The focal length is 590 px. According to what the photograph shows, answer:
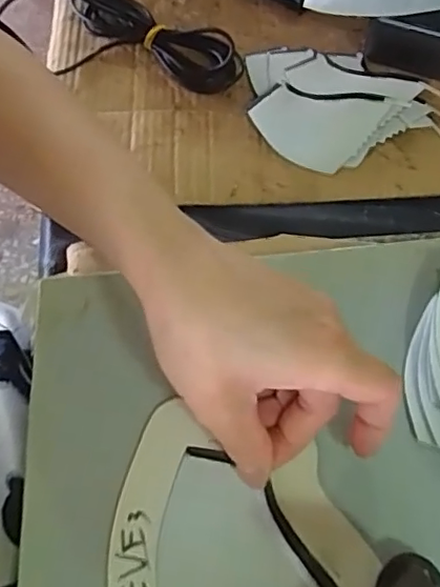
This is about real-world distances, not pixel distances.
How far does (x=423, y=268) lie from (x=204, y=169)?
165mm

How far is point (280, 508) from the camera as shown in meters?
0.30

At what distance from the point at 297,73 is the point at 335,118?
4.7cm

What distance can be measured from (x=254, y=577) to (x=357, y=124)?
0.28 meters

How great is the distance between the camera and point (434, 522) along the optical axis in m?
0.30

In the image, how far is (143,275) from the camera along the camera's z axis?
252 mm

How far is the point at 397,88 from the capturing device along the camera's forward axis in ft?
1.34

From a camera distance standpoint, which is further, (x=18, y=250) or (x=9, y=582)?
(x=18, y=250)

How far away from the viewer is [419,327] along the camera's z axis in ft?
1.07

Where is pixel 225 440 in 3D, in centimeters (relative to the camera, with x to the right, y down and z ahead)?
(0.4, 5.9, 27.3)

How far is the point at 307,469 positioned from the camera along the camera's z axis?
30.4 centimetres

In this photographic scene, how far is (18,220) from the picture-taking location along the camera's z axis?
1.20 m

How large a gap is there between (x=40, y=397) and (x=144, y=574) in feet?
0.31

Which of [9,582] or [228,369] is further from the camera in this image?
[9,582]

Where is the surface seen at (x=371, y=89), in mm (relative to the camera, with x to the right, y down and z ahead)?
(110, -147, 404)

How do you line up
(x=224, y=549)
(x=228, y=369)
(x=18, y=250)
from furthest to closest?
(x=18, y=250)
(x=224, y=549)
(x=228, y=369)

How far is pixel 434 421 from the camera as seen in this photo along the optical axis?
0.30 meters

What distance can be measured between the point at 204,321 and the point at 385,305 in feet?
0.43

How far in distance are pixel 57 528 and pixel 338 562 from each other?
12.9 centimetres

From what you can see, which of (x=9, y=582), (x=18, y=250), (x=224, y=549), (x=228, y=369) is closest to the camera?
(x=228, y=369)

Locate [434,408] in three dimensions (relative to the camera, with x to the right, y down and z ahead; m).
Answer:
(0.108, 0.055, 0.305)

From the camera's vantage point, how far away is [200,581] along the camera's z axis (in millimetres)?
294
